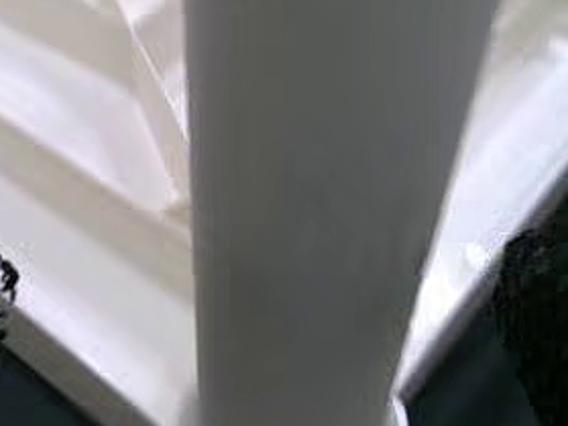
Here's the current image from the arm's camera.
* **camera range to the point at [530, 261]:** 0.098 meters
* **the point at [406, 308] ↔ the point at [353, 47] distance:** 0.047 meters
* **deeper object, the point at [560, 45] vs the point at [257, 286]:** the point at [560, 45]
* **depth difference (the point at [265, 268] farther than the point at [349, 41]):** 0.021 meters
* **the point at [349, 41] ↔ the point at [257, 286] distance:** 0.037 meters
